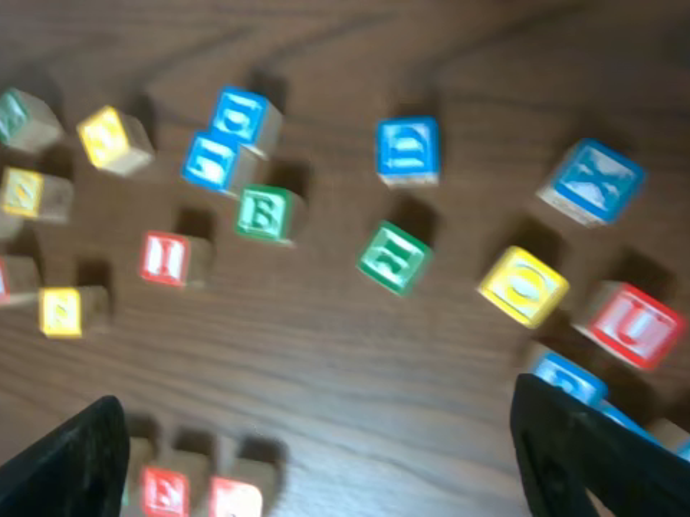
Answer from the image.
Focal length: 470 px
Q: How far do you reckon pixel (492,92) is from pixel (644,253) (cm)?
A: Approximately 11.9 centimetres.
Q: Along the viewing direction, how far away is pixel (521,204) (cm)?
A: Approximately 27.1 centimetres.
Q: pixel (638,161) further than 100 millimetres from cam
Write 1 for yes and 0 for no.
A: 1
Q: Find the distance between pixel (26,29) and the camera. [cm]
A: Approximately 33.8 centimetres.
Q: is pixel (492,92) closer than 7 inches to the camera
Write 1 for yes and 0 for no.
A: 0
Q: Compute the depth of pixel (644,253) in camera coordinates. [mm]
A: Approximately 259 millimetres.
